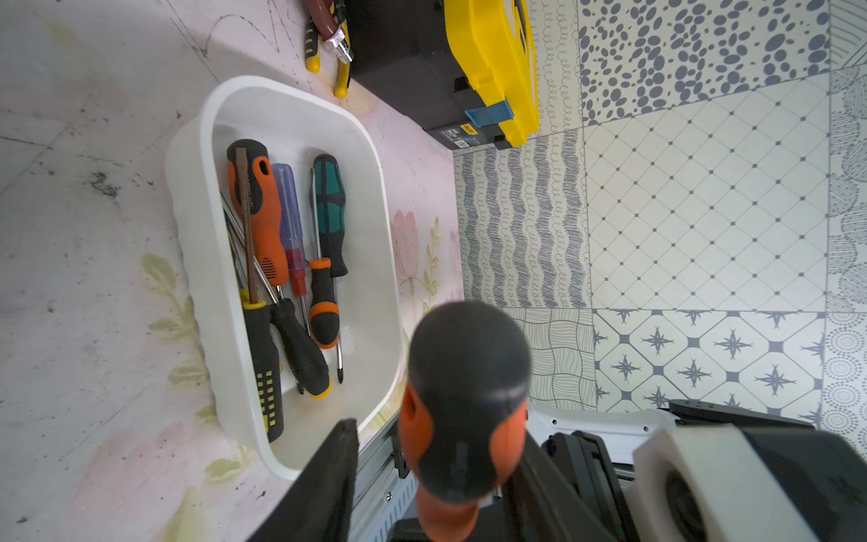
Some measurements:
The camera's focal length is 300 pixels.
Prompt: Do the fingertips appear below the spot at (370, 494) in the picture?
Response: No.

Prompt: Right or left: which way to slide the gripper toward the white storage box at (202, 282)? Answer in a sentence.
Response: To reach the white storage box at (202, 282), the hand has to go left.

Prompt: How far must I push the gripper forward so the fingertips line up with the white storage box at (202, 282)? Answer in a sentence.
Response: The forward distance from the fingertips along the approach axis to the white storage box at (202, 282) is 9.5 cm.

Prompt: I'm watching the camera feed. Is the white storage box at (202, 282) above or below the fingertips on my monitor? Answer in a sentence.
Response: In the picture, the white storage box at (202, 282) is above the fingertips.

